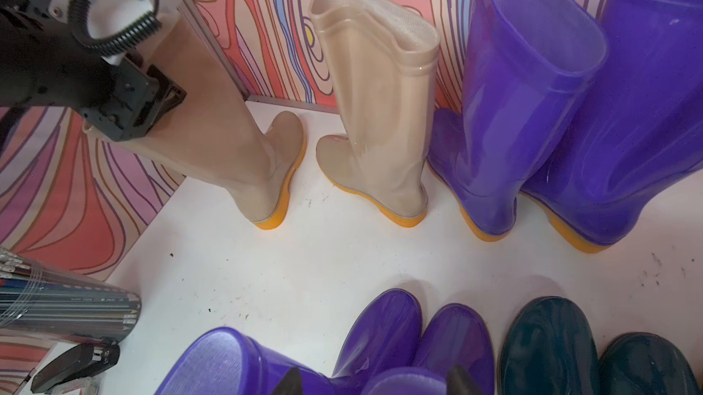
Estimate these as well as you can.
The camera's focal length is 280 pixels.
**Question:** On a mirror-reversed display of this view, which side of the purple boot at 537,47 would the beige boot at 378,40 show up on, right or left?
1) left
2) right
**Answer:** 2

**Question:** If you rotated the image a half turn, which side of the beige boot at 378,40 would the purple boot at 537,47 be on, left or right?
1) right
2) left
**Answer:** 2

